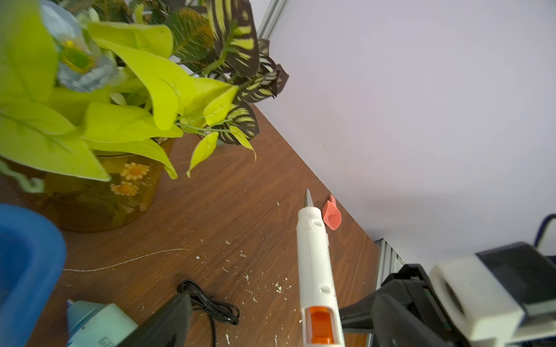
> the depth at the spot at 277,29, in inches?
22.4 in.
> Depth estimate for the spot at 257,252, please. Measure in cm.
37.6 cm.
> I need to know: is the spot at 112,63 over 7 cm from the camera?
Yes.
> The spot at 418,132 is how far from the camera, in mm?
494 mm.
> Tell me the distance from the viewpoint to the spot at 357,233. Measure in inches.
24.0 in.
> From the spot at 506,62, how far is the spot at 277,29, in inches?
20.7 in.
